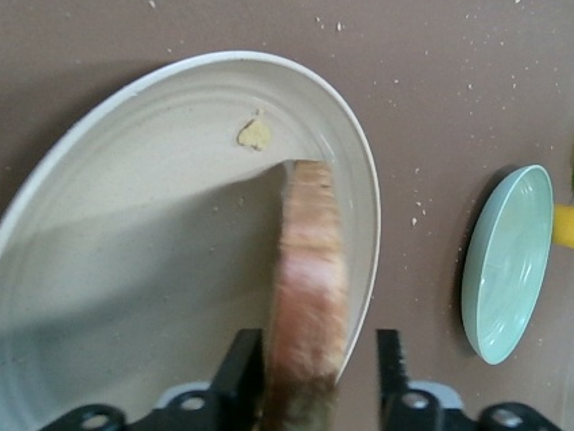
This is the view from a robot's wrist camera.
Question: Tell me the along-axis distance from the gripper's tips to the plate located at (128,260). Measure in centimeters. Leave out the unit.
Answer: 3.0

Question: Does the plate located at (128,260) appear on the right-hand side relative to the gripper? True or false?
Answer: False.

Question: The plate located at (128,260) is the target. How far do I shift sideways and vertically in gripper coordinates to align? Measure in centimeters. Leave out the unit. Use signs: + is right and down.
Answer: (-7.2, -2.3)

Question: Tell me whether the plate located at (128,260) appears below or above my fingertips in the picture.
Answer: Above.

